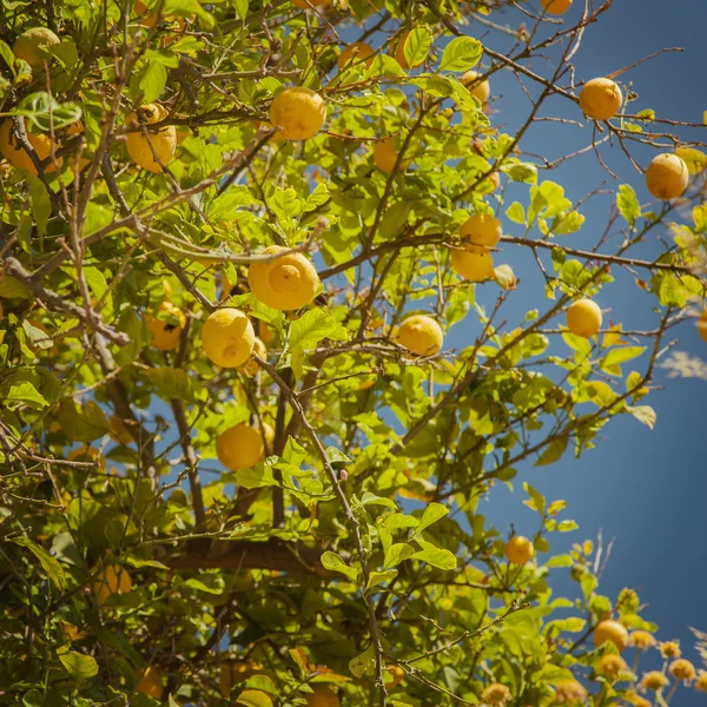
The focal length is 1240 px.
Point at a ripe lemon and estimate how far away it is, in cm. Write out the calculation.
Pixel: (283, 281)
Edges: (248, 273), (318, 286)
Apparent size = sqrt((318 - 248)**2 + (286 - 273)**2) = 71 px
Actual size ~ 7.0 cm
Depth = focal length * actual size / apparent size = 1240 * 7.0 / 71 = 122.3 cm
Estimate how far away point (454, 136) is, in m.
1.630
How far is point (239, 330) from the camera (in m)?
1.178
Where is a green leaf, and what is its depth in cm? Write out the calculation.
Pixel: (176, 384)
Edges: (145, 371), (204, 396)
Apparent size = sqrt((204 - 145)**2 + (396 - 371)**2) = 64 px
Actual size ~ 7.2 cm
Depth = focal length * actual size / apparent size = 1240 * 7.2 / 64 = 139.5 cm
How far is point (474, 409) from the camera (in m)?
1.746
